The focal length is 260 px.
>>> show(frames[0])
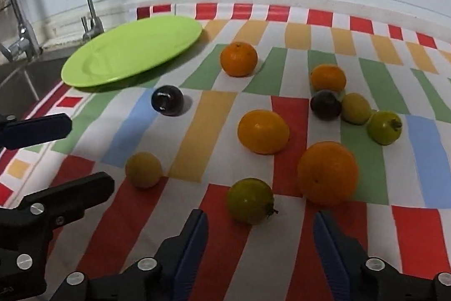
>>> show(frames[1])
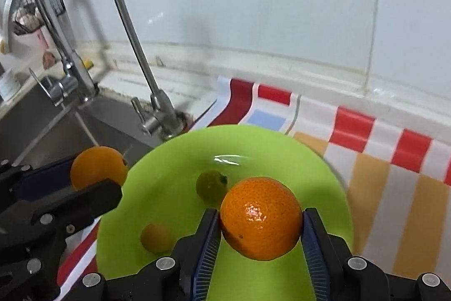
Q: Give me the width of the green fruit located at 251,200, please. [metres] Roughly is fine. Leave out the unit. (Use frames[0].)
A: 0.03
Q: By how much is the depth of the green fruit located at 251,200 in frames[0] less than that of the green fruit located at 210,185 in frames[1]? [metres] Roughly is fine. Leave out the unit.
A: 0.07
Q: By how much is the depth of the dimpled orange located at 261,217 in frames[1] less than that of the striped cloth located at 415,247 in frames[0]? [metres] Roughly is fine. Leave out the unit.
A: 0.03
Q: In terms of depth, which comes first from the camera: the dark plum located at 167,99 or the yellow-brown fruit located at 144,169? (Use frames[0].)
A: yellow-brown fruit
